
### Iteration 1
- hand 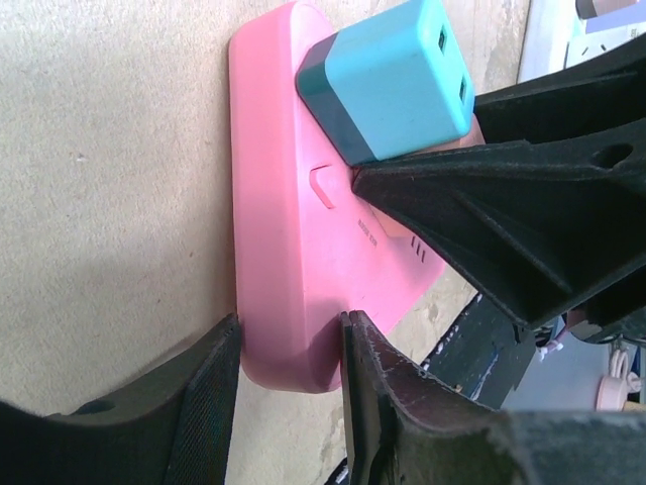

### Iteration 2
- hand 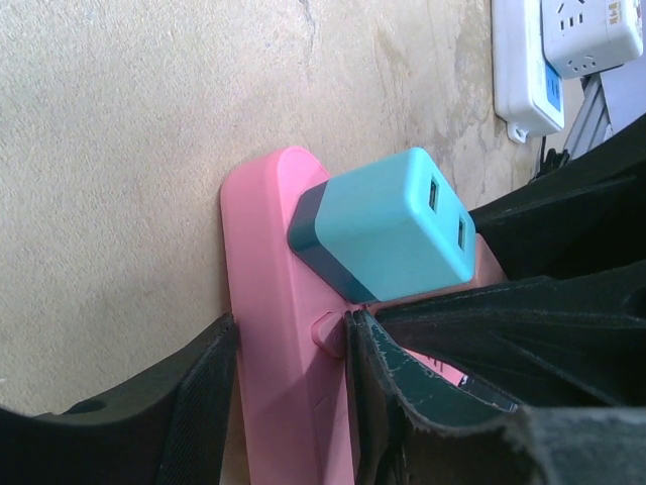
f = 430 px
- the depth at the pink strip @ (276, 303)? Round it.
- 14 cm.
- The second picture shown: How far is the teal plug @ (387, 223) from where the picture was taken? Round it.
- 11 cm.
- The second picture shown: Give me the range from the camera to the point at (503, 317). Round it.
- 12 cm.
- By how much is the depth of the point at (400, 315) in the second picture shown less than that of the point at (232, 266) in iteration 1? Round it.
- 3 cm.
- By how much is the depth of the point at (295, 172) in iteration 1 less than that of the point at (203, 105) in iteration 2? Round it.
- 2 cm.
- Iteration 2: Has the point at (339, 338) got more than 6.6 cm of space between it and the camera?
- Yes.
